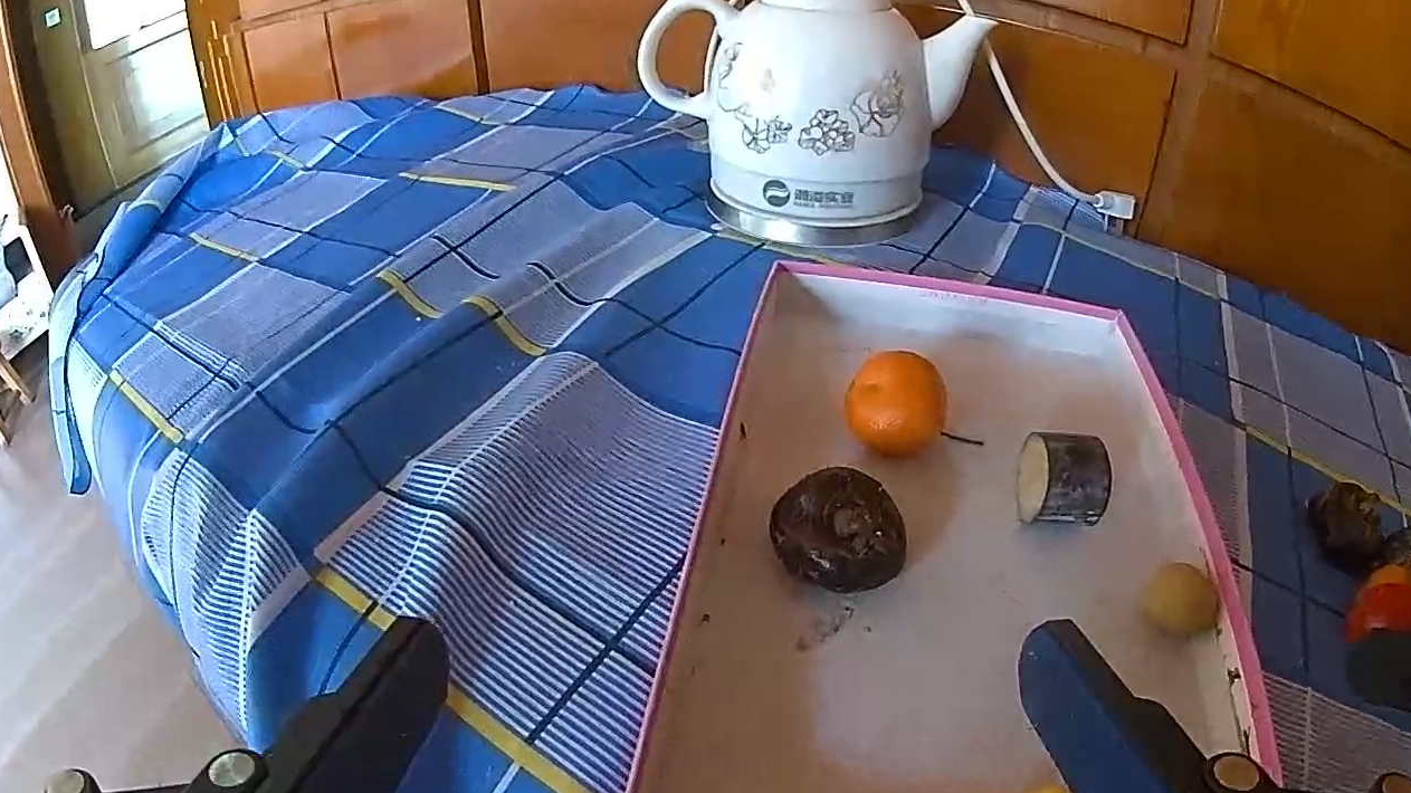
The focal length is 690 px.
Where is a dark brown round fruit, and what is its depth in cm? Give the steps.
Location: (833, 526)
Edge pixels: (779, 558), (896, 507)
Span in pixels = √((896 - 779)² + (558 - 507)²) = 128 px
Real span ≈ 4.2 cm
Distance = focal length · real span / span in pixels = 690 · 4.2 / 128 = 22.6 cm
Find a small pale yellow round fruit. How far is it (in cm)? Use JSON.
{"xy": [1181, 601], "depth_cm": 19.6}
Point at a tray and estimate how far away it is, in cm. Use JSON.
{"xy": [833, 767], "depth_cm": 17.9}
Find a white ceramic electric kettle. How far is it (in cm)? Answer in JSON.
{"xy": [821, 103], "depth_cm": 36.7}
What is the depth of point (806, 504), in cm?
22.5
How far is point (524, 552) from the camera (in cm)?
23.5
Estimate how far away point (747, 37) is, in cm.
37.5
